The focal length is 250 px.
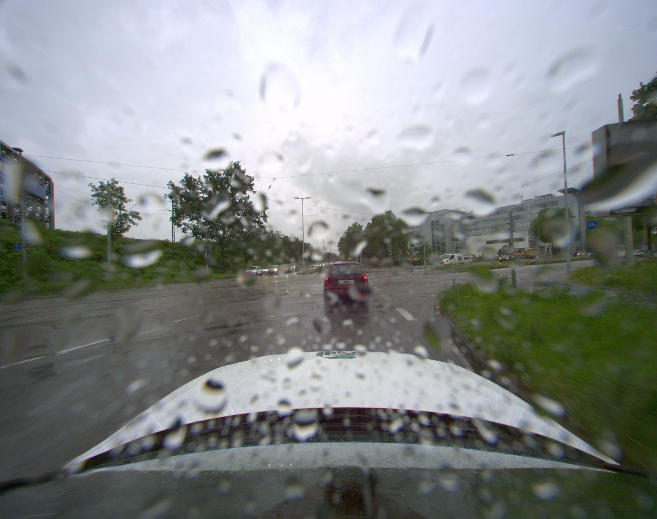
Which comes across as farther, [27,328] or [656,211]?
[656,211]

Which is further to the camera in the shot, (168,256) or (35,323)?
(168,256)

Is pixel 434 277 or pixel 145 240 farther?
pixel 145 240

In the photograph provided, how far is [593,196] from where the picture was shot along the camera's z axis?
319 inches

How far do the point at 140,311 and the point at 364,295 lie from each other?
791cm

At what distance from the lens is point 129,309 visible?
921 centimetres

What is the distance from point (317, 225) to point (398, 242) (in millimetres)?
40029

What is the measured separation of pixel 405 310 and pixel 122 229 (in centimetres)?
3684

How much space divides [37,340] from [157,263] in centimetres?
3253

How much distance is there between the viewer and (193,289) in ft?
56.7

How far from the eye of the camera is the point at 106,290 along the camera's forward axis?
2081 cm

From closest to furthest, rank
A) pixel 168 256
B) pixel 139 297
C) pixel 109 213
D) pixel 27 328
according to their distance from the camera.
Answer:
pixel 27 328 → pixel 139 297 → pixel 109 213 → pixel 168 256

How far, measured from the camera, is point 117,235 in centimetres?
2997

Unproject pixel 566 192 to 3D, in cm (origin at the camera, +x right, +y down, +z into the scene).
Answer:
(1430, -397, 1504)

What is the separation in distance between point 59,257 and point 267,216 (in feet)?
99.0

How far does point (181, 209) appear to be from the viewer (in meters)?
40.9

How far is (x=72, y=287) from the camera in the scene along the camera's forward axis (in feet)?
63.1

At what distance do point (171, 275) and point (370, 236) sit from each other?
56.2 metres

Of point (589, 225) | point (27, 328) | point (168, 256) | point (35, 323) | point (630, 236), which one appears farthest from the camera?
point (168, 256)

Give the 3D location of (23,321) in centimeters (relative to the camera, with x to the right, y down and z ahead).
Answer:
(-953, 192, 756)

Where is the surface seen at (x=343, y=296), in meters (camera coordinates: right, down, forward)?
(0.33, 1.27, 8.24)

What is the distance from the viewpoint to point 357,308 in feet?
26.5

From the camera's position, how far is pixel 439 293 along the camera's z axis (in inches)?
298
